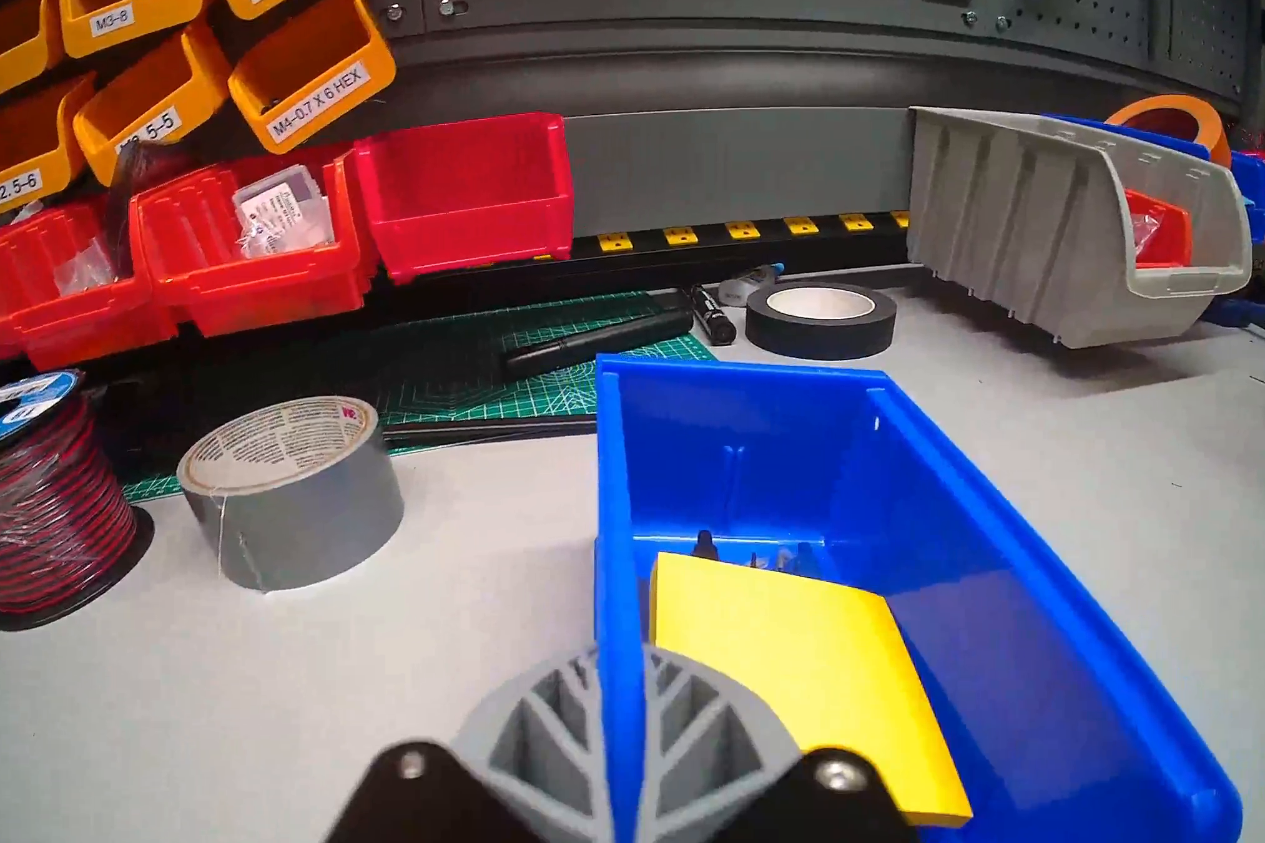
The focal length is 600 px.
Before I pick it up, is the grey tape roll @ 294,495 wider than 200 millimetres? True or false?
false

